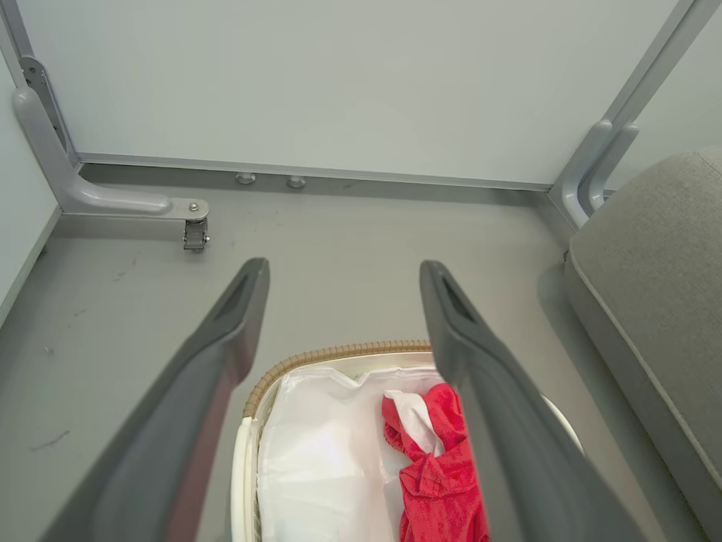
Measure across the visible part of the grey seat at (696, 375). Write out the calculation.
Actual size: about 45.0 cm
Edge pixels: (696, 152), (696, 516)
Apparent size = 516 - 152 = 364 px
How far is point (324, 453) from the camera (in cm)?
39.6
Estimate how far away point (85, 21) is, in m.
0.491
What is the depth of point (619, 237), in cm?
52.1
